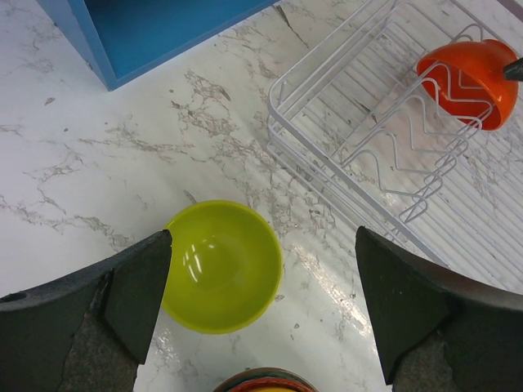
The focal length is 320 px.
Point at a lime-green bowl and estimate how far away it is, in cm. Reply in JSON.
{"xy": [224, 278], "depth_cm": 31.4}
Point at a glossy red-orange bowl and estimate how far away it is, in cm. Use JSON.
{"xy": [475, 64], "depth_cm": 30.6}
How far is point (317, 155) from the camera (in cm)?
37.1
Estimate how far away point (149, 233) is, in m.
0.322
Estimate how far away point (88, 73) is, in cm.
35.3
